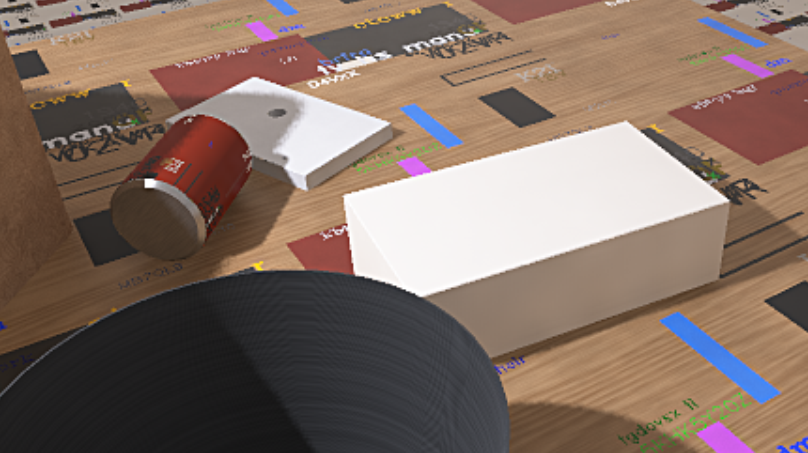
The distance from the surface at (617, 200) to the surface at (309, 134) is 33.3 cm.
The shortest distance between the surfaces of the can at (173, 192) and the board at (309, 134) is 2.6 cm.
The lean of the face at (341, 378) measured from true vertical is 12 degrees.
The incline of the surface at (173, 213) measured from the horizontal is 90 degrees.
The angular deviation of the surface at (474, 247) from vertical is 90 degrees.
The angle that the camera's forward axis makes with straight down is 56 degrees.
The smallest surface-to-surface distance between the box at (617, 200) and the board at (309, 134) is 13.1 cm.
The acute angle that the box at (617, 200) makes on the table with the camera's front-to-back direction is 72 degrees.
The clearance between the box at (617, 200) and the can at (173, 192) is 11.1 cm.
